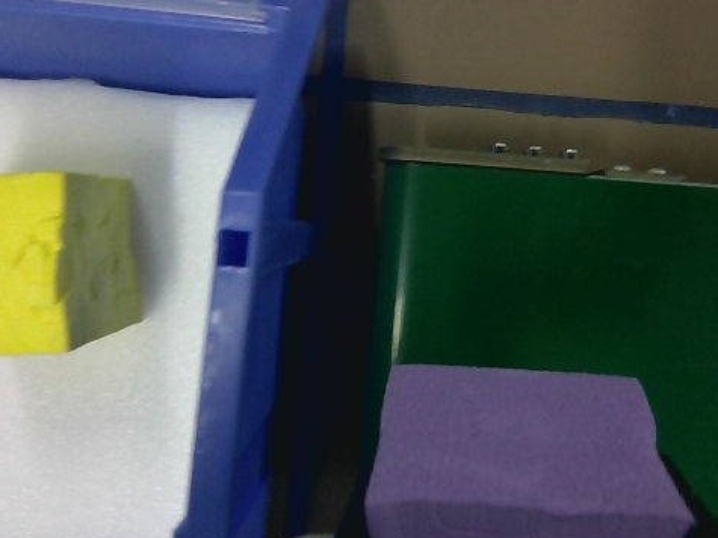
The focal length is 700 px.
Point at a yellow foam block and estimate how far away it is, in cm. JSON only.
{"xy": [53, 268], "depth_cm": 25.0}
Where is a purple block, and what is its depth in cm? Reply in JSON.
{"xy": [493, 522], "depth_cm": 12.7}
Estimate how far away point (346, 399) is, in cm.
35.7
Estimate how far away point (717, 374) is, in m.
0.29
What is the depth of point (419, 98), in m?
0.36
